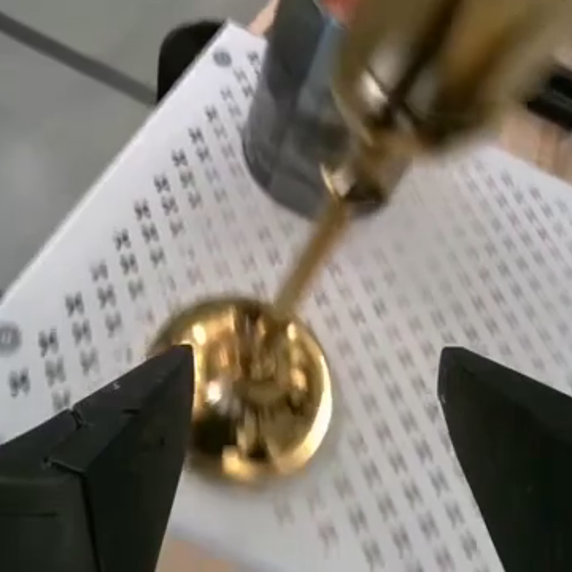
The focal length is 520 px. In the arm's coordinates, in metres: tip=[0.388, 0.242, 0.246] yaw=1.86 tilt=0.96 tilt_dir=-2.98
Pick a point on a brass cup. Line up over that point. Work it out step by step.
Brass cup: at (264, 399)
Going straight down, the gripper lands at: (270, 467)
Error right in the picture ≈ -0.003 m
Error up in the picture ≈ 0.020 m
Picture right, in the arm's axes = (cos(yaw), sin(yaw)) = (cos(1.86), sin(1.86)) = (-0.285, 0.958)
Picture up, in the arm's axes = (-sin(yaw), cos(yaw)) = (-0.958, -0.285)
Move = error right × picture right + error up × picture up = -0.003 × (-0.285, 0.958) + 0.020 × (-0.958, -0.285) = (-0.018, -0.009) m
Goal = tip + move = (0.388, 0.242) + (-0.018, -0.009) = (0.370, 0.233) m
Length of the move = √((-0.018)² + (-0.009)²) = 0.02012 m
Already lined up (within 0.02 m)? 0.02012 ≥ 0.02, so no
